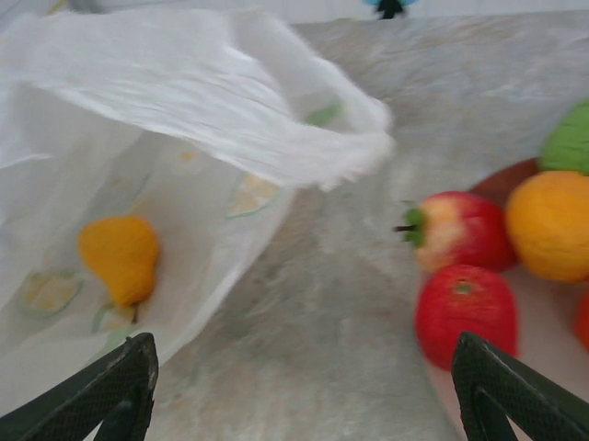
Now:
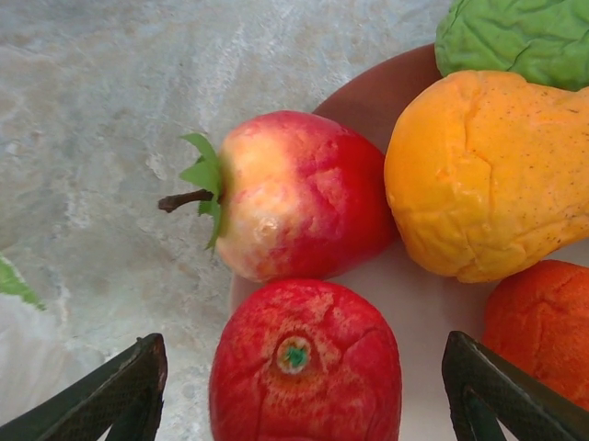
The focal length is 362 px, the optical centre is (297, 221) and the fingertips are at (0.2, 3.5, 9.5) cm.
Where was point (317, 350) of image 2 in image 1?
[474, 286]
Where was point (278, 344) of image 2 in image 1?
[455, 283]
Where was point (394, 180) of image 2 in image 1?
[510, 223]
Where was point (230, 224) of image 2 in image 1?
[425, 240]
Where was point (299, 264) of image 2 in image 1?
[461, 259]
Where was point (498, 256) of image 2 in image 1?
[569, 257]
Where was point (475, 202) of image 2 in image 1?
[553, 228]
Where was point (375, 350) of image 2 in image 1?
[501, 290]
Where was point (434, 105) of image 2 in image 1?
[532, 185]
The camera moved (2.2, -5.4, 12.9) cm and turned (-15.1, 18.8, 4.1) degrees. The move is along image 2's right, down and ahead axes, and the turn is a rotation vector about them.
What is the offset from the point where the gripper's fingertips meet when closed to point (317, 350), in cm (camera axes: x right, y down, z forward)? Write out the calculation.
Match in image 1: (474, 286)
Lens distortion: small
Corrected for the turn = (474, 286) rotated by (15.1, -18.8, -4.1) degrees = (342, 180)
Disparity in y = 180 − 350 = -170 px
Pixels from centre = 180 − 221 = -41 px
Depth = (focal length × move down − pixels from centre × move ahead) ÷ disparity = (362 × (-5.4) − (-41) × 12.9) ÷ (-170) = (-1954.8 − (-528.9)) ÷ (-170) = -1425.9 ÷ (-170) = 8.4 cm
Right of the camera = (x − centre x) × depth ÷ focal length = (317 − 297) × 8.4 ÷ 362 = 0.5 cm
Down from the camera = (y − centre y) × depth ÷ focal length = (350 − 221) × 8.4 ÷ 362 = 3.0 cm
Offset = (right, down, depth) − fingertips = (0.5, 3.0, 8.4) − (0.2, 3.5, 9.5) = (0.3, -0.5, -1.1) cm
If I closed now, would that point be between the fingertips? yes
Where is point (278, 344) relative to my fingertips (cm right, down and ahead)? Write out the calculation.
Match in image 1: (455, 283)
Lens distortion: small
Corrected for the turn = (455, 283) rotated by (15.1, -18.8, -4.1) degrees = (327, 179)
Disparity in y = 179 − 344 = -165 px
Pixels from centre = 179 − 221 = -42 px
Depth = (focal length × move down − pixels from centre × move ahead) ÷ disparity = (362 × (-5.4) − (-42) × 12.9) ÷ (-165) = (-1954.8 − (-541.8)) ÷ (-165) = -1413 ÷ (-165) = 8.6 cm
Right of the camera = (x − centre x) × depth ÷ focal length = (278 − 297) × 8.6 ÷ 362 = -0.5 cm
Down from the camera = (y − centre y) × depth ÷ focal length = (344 − 221) × 8.6 ÷ 362 = 2.9 cm
Offset = (right, down, depth) − fingertips = (-0.5, 2.9, 8.6) − (0.2, 3.5, 9.5) = (-0.7, -0.6, -0.9) cm
If I closed now, would that point be between the fingertips? yes
